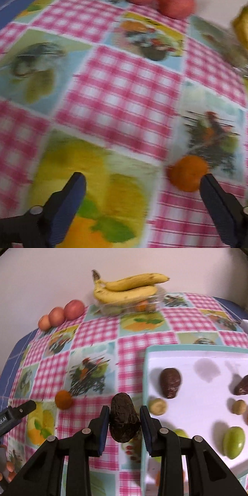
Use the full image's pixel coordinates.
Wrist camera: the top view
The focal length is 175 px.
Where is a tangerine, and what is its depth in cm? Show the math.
Pixel: (187, 172)
Edge pixels: (177, 189), (195, 155)
Apparent span = √((195 − 177)² + (189 − 155)²) = 38 px
Physical span ≈ 3.6 cm
Distance from the camera = focal length × physical span ÷ apparent span = 175 × 3.6 ÷ 38 = 16.6 cm
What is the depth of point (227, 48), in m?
0.290
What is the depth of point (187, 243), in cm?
14.6
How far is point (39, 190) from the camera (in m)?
0.128
